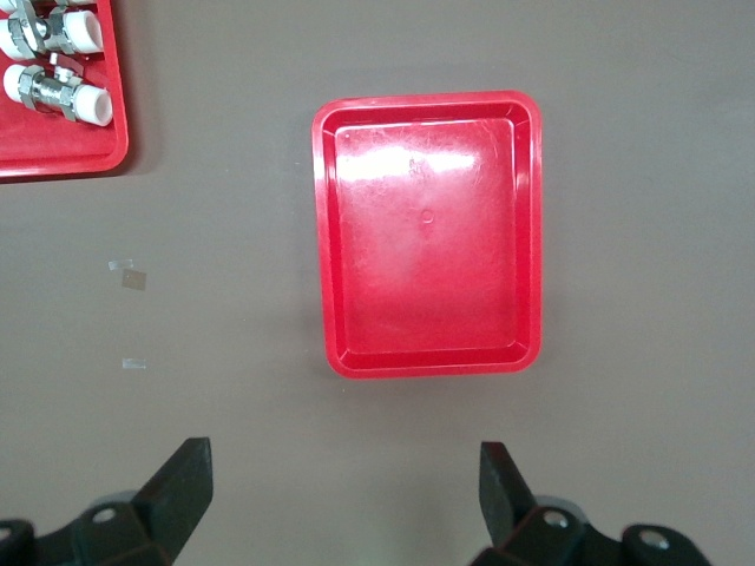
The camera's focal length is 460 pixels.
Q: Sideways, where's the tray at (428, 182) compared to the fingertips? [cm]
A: Right: 7.3cm.
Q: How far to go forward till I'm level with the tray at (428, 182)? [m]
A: 0.408m.
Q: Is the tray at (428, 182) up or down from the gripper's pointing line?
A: Up.
